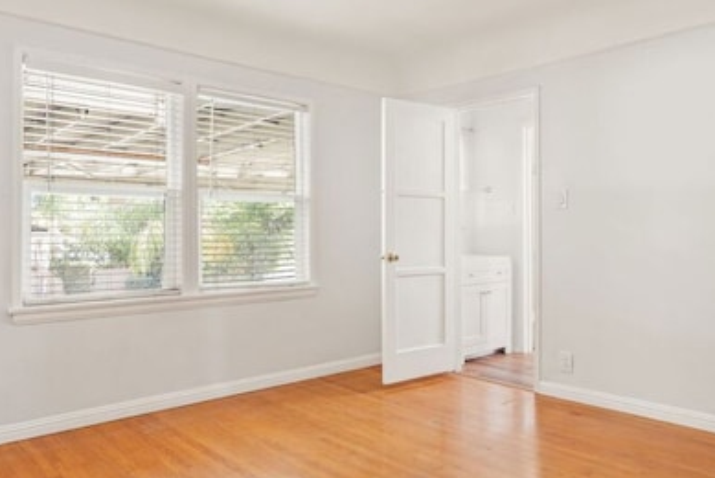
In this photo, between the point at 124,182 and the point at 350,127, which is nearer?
the point at 124,182

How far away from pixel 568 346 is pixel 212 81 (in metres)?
3.03

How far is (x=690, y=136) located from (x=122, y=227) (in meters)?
3.44

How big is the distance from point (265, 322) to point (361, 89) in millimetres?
2085

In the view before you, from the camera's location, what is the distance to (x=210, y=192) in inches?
157

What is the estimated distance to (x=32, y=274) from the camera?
3.24 m

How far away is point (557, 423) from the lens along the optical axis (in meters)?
3.52

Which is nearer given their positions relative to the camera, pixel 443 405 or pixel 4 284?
pixel 4 284

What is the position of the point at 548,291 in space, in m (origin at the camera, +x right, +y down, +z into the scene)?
(1.33, 0.36, 4.13)

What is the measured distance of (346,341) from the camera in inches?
190

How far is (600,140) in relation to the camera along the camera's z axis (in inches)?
152

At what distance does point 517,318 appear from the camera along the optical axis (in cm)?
578

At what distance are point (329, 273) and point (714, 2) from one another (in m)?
3.07

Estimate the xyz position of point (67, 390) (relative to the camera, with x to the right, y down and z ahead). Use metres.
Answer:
(-1.68, 0.88, 3.35)

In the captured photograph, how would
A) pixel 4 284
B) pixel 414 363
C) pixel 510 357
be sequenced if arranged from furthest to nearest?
pixel 510 357, pixel 414 363, pixel 4 284

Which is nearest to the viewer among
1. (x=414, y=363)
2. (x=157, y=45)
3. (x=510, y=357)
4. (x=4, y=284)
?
(x=4, y=284)

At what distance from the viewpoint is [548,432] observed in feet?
11.0

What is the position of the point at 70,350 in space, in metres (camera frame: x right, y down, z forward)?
(-1.67, 0.64, 3.36)

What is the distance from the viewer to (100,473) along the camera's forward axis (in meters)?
2.76

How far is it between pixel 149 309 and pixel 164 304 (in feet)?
0.32

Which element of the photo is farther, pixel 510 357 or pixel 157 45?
pixel 510 357

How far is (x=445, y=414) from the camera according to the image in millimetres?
3691

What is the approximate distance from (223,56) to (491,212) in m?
3.20
